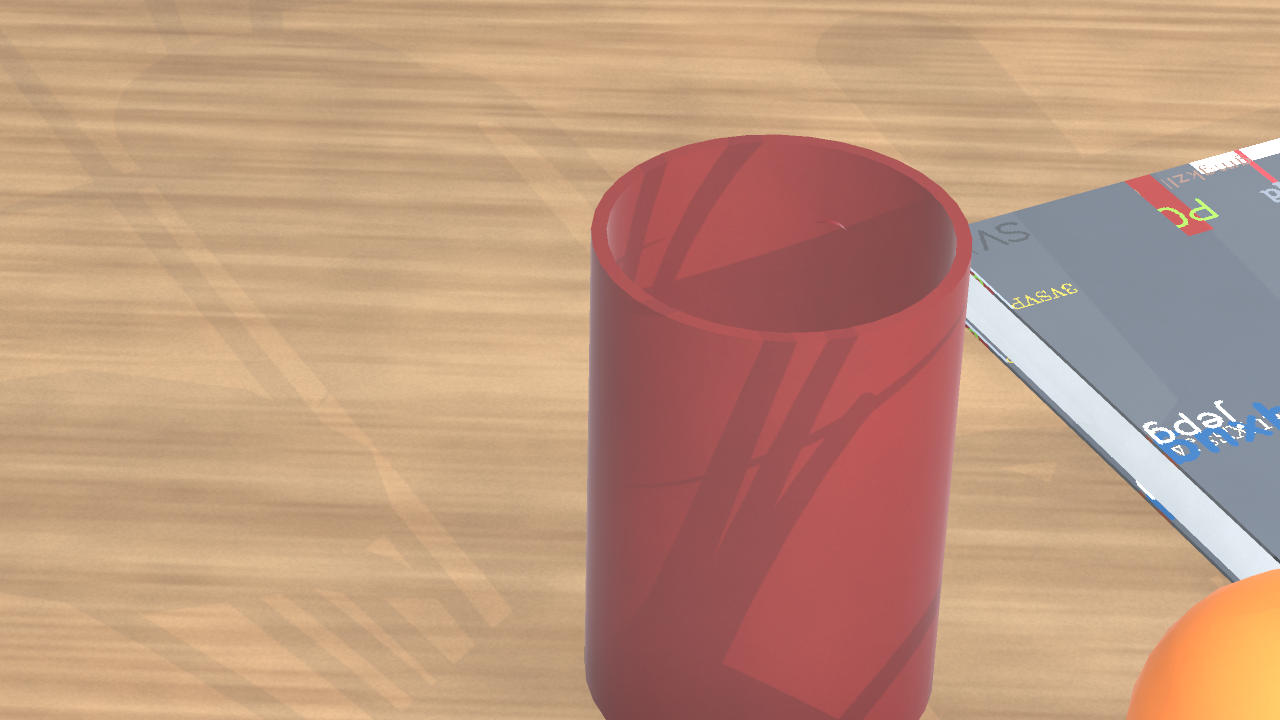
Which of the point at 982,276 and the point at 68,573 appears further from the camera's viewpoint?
the point at 982,276

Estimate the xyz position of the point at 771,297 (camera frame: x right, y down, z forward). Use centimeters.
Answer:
(2.7, -1.3, 70.5)

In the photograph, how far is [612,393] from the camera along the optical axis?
25.80 inches

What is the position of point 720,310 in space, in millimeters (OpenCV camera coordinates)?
(17, -10, 705)

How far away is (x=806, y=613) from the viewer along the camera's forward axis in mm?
663

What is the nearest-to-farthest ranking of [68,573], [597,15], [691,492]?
[691,492] < [68,573] < [597,15]

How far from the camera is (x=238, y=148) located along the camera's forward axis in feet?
2.897

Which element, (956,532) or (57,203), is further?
(57,203)

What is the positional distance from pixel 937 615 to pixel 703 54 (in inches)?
10.61

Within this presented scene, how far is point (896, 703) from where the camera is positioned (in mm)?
691

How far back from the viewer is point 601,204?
66.3 cm

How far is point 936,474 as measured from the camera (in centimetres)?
66.5

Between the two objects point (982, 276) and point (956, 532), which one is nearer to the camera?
point (956, 532)

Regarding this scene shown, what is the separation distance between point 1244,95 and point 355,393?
10.63 inches

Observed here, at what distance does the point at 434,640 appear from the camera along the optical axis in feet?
2.370

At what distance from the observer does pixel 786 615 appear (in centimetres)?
66.3

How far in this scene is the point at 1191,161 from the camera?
2.912 feet

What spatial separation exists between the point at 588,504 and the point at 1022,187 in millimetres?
229

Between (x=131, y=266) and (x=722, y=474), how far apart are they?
24.2 centimetres

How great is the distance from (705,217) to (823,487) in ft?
0.236

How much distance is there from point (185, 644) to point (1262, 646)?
0.231 meters

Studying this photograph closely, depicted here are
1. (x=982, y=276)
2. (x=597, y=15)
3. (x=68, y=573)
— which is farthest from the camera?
(x=597, y=15)

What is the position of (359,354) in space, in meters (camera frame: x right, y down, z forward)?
(-0.066, -0.001, 0.808)
